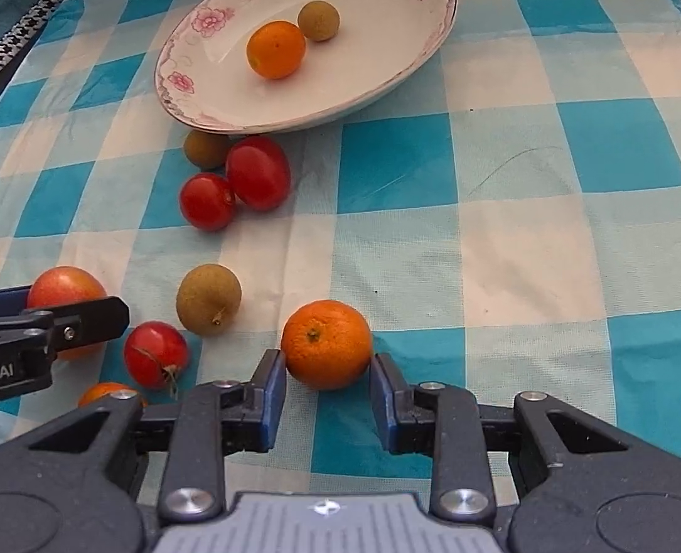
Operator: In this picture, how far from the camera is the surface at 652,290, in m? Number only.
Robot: 0.155
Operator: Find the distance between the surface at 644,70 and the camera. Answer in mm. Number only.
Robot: 198
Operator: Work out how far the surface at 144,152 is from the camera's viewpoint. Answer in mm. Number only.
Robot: 266
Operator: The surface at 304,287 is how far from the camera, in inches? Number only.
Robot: 7.8
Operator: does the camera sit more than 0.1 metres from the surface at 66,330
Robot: yep
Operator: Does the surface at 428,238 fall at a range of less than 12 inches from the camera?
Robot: yep
